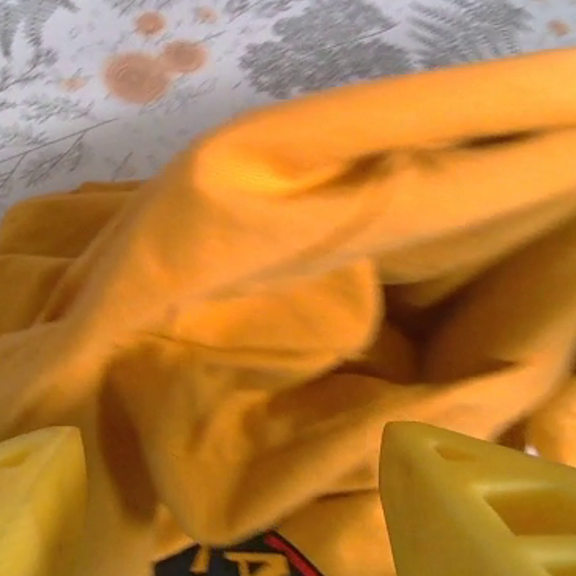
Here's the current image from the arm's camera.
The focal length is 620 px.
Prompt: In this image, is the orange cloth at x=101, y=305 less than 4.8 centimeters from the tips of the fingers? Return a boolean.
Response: True

